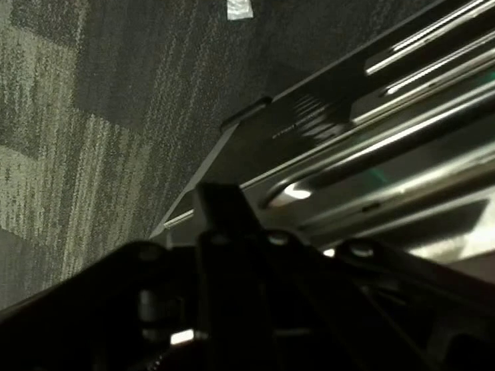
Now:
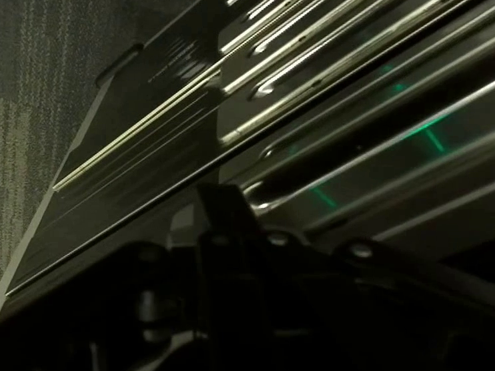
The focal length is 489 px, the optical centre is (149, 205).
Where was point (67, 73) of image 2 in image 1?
[192, 114]
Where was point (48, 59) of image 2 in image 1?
[177, 99]
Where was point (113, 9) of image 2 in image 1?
[247, 60]
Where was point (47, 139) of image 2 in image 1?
[163, 172]
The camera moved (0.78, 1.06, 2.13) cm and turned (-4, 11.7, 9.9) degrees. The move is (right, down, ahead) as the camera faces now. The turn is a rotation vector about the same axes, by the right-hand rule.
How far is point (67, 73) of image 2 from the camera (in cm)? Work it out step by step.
Match in image 1: (192, 114)
Lens distortion: small
With the camera's turn undone = (192, 114) rotated by (4, -11.7, -9.9) degrees = (72, 80)
Parallax in y = 80 − 73 = 7 px, too small to triangulate
Estimated depth ≈ 103.6 cm
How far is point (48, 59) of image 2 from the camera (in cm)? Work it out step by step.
Match in image 1: (177, 99)
Lens distortion: small
With the camera's turn undone = (177, 99) rotated by (4, -11.7, -9.9) degrees = (54, 66)
Parallax in y = 66 − 59 = 7 px, too small to triangulate
Estimated depth ≈ 102.6 cm
